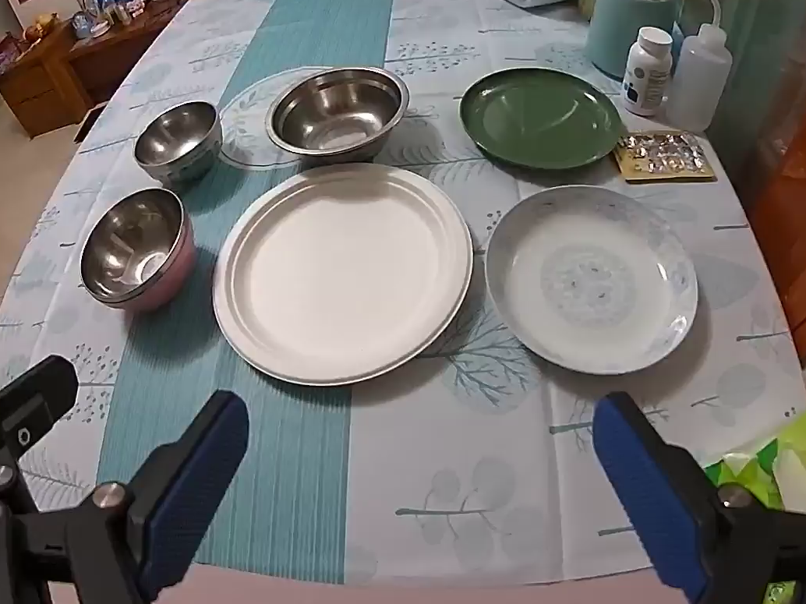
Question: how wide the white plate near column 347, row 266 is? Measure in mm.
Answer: 228 millimeters

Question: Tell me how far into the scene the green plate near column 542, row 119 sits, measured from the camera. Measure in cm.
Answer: 50.1 centimeters

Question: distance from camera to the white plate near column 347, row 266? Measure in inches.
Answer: 16.5 inches

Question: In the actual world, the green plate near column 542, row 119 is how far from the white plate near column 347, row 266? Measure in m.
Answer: 0.270 meters

